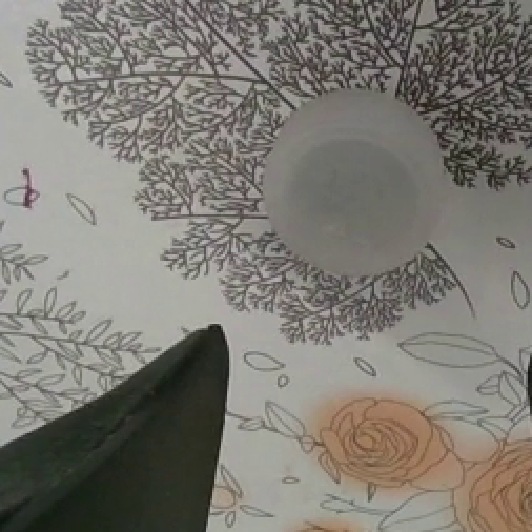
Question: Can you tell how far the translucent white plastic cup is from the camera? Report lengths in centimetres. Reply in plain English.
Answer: The camera's distance to the translucent white plastic cup comes out to 14.7 cm.

